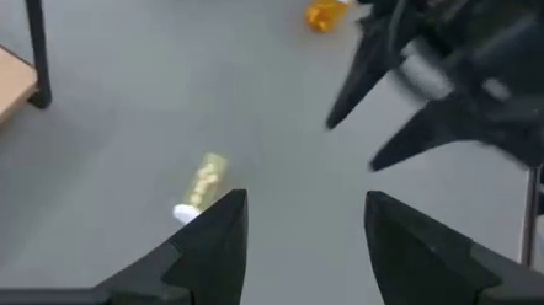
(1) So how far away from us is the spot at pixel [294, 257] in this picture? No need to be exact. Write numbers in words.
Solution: thirty-seven centimetres
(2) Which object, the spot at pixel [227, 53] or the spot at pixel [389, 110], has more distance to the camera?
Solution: the spot at pixel [389, 110]
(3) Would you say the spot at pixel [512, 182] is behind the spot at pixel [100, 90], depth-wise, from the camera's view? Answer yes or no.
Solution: yes
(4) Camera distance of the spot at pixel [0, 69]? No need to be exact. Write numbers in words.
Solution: twenty-eight centimetres
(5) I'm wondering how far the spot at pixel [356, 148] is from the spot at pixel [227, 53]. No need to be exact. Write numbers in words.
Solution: eighteen centimetres
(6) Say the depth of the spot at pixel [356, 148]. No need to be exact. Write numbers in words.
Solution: forty-four centimetres
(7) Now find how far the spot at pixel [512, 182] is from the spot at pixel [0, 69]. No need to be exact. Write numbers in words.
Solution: fifty-eight centimetres
